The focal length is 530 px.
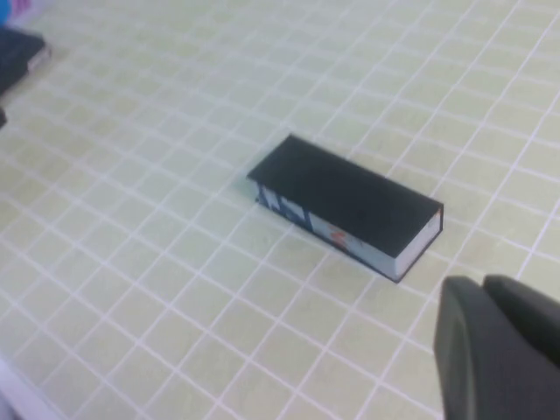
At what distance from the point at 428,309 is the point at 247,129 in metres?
0.305

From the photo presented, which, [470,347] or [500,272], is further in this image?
[500,272]

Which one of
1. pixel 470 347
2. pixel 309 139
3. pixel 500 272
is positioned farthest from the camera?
pixel 309 139

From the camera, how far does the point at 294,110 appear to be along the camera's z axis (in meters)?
0.624

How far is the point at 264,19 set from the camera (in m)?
0.744

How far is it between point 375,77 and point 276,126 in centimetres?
13.0

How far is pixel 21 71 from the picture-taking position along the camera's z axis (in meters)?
0.766

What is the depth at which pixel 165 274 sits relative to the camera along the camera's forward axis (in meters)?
0.517

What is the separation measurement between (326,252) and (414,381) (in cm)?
13.6

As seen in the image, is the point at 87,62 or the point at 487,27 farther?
the point at 87,62

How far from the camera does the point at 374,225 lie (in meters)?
0.444

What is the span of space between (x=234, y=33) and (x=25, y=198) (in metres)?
0.351

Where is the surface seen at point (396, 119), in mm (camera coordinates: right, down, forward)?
(129, -111, 578)

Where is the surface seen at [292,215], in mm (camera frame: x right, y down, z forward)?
(14, -5, 500)

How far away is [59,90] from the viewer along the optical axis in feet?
2.489

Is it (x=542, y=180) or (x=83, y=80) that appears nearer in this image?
(x=542, y=180)

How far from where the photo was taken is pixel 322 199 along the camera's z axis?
475 mm

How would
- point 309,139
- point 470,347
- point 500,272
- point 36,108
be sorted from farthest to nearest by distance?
1. point 36,108
2. point 309,139
3. point 500,272
4. point 470,347

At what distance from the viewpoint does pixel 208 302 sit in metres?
0.485

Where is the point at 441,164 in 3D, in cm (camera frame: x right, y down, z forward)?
(16.2, -5.7, 52.8)

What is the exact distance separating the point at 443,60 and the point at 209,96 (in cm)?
28.5

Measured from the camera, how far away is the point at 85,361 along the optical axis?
479 mm

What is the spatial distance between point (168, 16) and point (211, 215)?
1.339 feet
